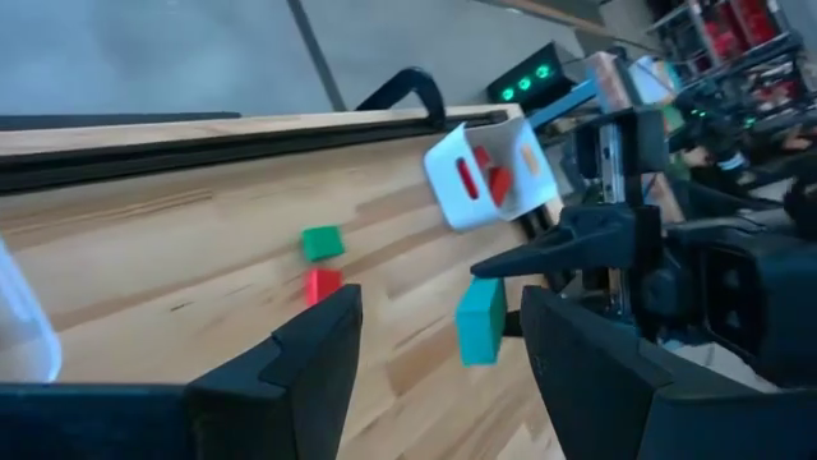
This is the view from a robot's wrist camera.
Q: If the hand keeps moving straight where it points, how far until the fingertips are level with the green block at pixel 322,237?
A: Approx. 28.1 centimetres.
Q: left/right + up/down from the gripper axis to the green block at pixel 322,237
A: Left by 9.8 centimetres, down by 8.5 centimetres.
